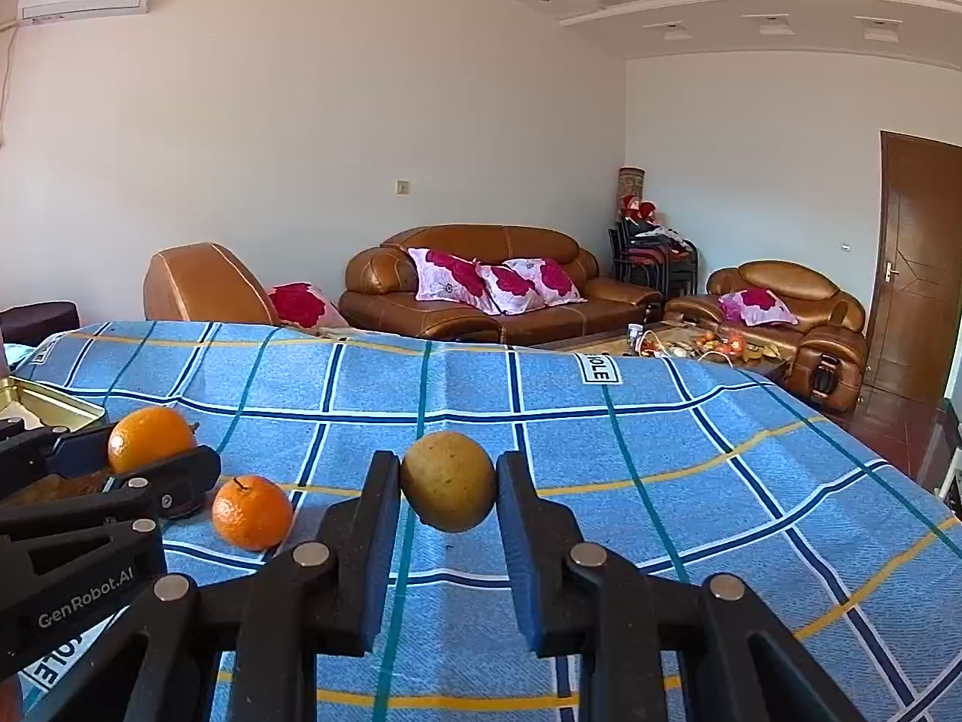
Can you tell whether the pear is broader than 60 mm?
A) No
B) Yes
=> A
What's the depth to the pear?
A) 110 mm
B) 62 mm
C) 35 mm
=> A
